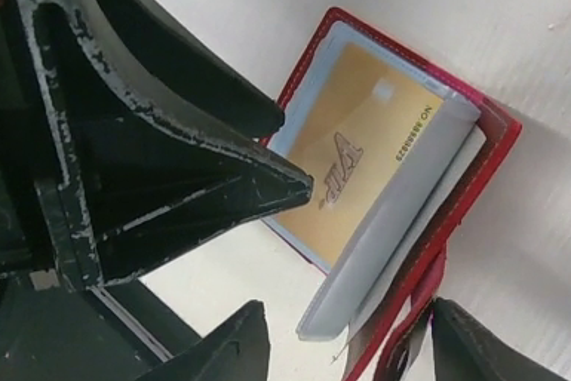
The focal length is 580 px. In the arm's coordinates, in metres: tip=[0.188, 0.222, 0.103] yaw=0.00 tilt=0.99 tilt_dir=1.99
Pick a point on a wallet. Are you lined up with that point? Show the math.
Wallet: pixel (418, 273)
Going straight down, the gripper lands at: (398, 303)
Gap right in the image ≈ 0.007 m
Gap up in the image ≈ 0.009 m
Image right, in the arm's axes = (cos(yaw), sin(yaw)) = (cos(0.00), sin(0.00)) = (1.000, 0.000)
Image up, in the arm's axes = (-sin(yaw), cos(yaw)) = (0.000, 1.000)
Move = gap right × image right + gap up × image up = 0.007 × (1.000, 0.000) + 0.009 × (0.000, 1.000) = (0.007, 0.009) m
Goal = tip + move = (0.188, 0.222) + (0.007, 0.009) = (0.195, 0.231) m
Length of the move = √(0.007² + 0.009²) = 0.011 m
Lined up (within 0.02 m)? 0.011 < 0.02, so yes
